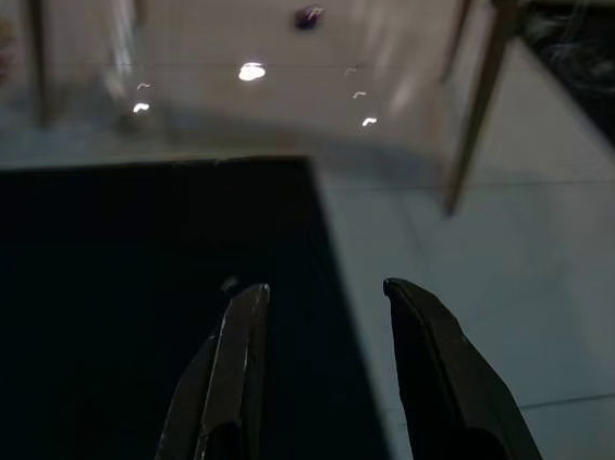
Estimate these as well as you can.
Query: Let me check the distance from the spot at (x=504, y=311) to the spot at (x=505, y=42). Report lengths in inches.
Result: 20.9
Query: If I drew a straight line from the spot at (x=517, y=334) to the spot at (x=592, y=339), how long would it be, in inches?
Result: 6.3
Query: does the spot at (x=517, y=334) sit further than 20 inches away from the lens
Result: yes
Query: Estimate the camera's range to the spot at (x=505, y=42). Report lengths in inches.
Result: 33.0
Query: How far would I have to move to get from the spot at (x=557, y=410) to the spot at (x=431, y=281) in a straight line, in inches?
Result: 12.9
